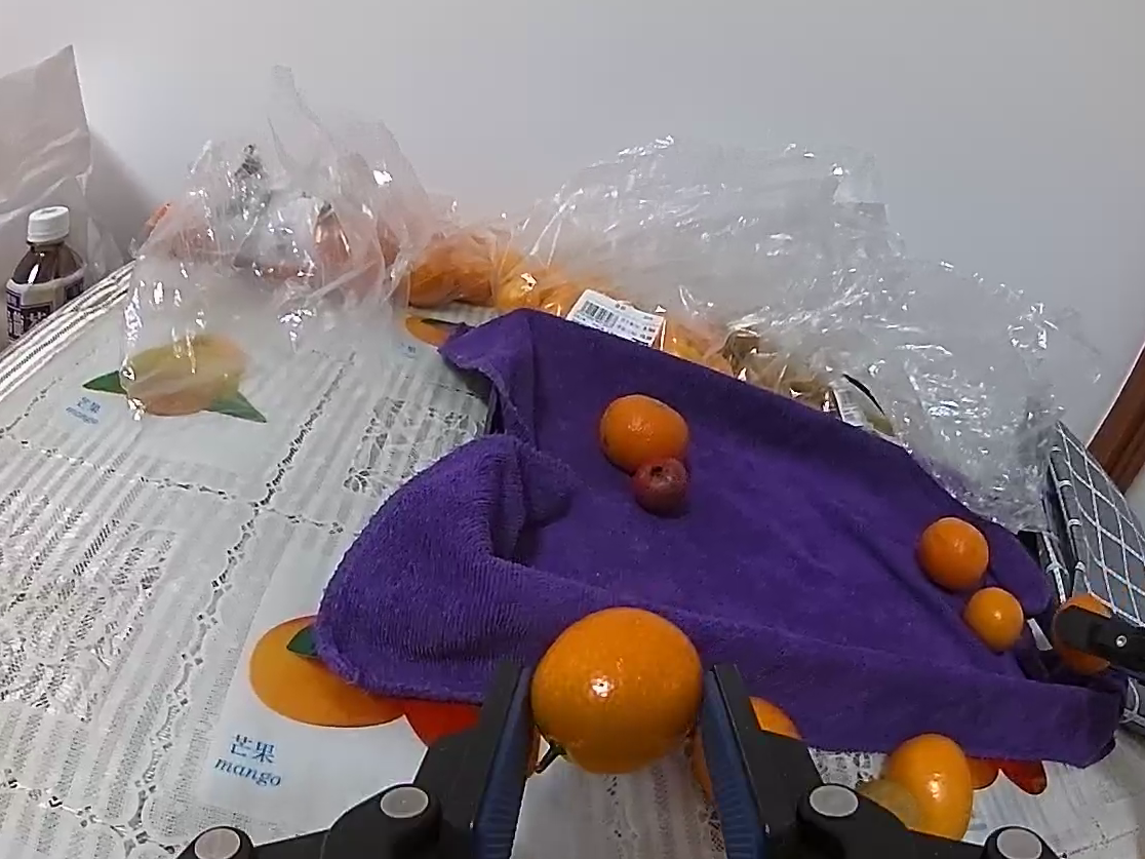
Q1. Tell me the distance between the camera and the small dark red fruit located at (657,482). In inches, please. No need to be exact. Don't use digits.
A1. ten inches

